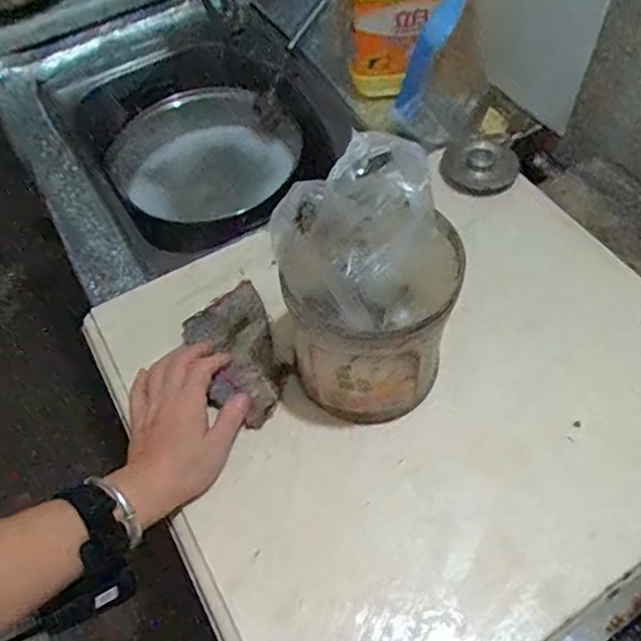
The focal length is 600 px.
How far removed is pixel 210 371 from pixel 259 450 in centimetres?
8.1

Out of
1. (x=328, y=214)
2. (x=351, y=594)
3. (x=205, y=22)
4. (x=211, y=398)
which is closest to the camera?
(x=328, y=214)

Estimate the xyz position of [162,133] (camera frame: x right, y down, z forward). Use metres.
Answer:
(-0.256, -0.303, 0.978)

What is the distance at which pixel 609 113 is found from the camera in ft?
2.306

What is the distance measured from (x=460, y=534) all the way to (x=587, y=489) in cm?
11.4

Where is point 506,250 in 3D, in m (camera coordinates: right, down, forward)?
(0.192, -0.072, 0.621)

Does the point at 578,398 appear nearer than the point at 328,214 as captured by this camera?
No

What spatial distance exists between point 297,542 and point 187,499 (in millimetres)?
95

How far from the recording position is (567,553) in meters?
0.464

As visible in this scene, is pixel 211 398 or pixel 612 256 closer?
pixel 211 398

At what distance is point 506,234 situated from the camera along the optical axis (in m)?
0.635

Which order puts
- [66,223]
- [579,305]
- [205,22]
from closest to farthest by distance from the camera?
[579,305] < [66,223] < [205,22]

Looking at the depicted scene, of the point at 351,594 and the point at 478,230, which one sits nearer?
the point at 351,594

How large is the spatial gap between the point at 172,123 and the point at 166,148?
2.00 inches

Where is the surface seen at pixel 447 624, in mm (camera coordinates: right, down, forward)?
(92, 218, 433)

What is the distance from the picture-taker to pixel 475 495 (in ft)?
1.603

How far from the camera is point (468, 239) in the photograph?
61.7 centimetres

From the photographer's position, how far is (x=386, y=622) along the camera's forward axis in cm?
44.0

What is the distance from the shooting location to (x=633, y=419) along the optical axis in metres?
0.521

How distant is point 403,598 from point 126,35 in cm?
85.0

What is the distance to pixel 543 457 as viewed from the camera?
1.653 feet

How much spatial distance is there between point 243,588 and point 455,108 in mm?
622

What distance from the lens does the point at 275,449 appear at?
51.3 centimetres
